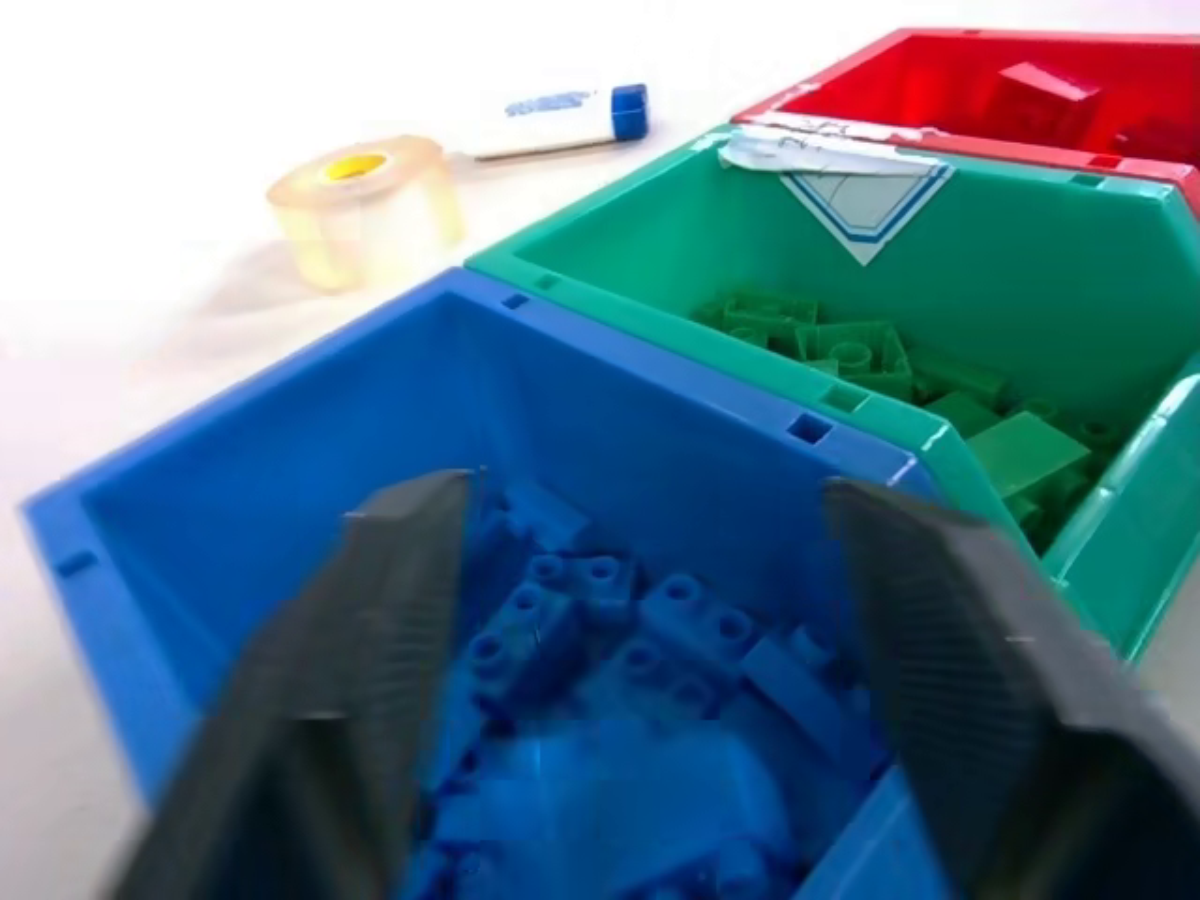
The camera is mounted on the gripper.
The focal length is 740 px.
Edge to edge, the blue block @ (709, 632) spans 1.7 cm.
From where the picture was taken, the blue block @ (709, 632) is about 18.5 cm away.
